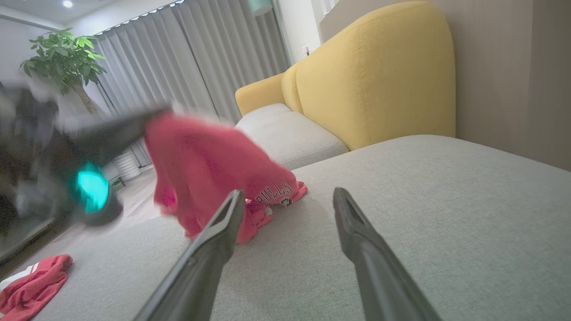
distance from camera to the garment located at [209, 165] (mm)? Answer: approx. 244 mm
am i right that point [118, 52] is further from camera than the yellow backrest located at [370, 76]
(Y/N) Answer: Y
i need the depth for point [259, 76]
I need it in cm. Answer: approx. 357.9 cm
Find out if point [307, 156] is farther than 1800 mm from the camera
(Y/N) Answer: N
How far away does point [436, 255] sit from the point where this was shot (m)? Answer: approx. 0.217 m
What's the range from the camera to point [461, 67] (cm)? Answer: approx. 60.1 cm
